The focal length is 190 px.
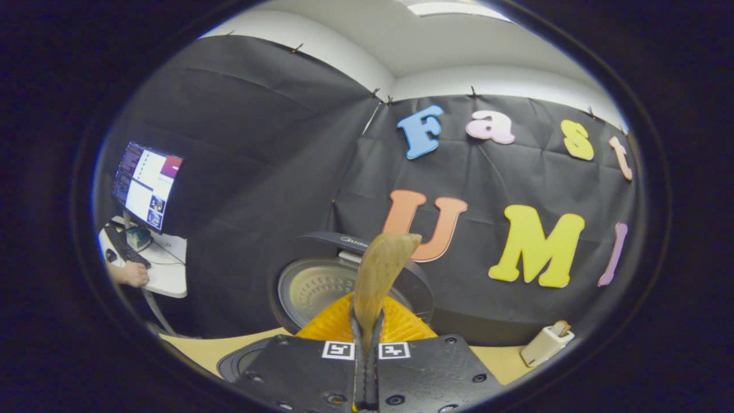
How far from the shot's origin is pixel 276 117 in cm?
81.7

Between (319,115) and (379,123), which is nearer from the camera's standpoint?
(319,115)

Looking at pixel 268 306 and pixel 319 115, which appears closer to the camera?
pixel 268 306

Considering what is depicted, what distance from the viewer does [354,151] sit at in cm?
115.4

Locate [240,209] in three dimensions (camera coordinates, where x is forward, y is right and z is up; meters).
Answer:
(0.727, -0.575, 0.000)

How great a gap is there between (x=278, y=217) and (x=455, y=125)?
3.350 feet

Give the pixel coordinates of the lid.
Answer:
(320,287)

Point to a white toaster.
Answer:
(548, 342)

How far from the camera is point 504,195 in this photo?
59.2 centimetres

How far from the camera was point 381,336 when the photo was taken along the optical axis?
76 millimetres

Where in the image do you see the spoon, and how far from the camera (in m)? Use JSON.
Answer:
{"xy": [381, 276], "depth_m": 0.096}

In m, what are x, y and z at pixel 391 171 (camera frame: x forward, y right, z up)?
(0.955, 0.127, 0.203)

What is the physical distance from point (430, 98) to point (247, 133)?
3.664ft

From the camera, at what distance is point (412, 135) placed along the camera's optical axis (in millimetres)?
965

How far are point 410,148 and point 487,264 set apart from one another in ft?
2.372

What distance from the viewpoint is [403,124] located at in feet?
3.396

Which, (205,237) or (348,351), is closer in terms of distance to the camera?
(348,351)

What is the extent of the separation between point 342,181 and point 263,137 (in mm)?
525

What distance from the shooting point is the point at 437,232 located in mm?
698

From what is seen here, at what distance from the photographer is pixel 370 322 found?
9.0cm
